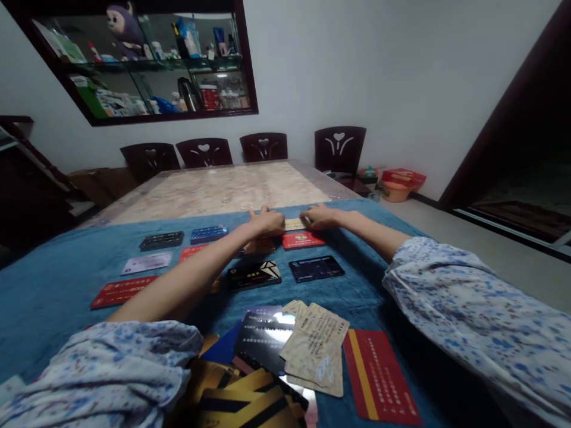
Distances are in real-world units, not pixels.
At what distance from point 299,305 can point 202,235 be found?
292 mm

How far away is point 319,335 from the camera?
0.227m

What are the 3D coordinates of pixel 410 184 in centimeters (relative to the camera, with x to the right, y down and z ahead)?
(123.8, -38.3, 195.1)

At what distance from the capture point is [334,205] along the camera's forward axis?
0.569 m

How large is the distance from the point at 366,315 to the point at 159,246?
1.414 feet

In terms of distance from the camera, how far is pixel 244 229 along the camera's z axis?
0.308m

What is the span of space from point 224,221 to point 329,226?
0.919 ft

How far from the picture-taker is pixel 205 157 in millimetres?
1594

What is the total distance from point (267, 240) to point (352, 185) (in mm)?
1642

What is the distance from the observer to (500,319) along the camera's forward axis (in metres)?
0.148

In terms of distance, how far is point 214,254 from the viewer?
22.9 cm

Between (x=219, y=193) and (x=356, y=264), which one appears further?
(x=219, y=193)

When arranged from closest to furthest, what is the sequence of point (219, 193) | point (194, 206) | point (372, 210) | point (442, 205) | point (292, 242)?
point (292, 242) < point (372, 210) < point (194, 206) < point (219, 193) < point (442, 205)

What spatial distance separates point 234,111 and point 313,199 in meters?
1.485

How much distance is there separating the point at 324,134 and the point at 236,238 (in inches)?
66.24

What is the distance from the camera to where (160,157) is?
60.73 inches

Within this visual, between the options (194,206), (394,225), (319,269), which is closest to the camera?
(319,269)

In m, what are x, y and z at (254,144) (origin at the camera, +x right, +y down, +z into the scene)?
(-0.279, -0.806, 1.627)

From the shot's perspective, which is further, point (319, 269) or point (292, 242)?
point (292, 242)

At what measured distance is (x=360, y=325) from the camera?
0.247 metres

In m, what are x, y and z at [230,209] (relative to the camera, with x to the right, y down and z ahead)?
(-0.178, -0.017, 0.587)

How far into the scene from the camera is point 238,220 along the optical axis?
505 mm

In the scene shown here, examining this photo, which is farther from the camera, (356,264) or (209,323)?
(356,264)
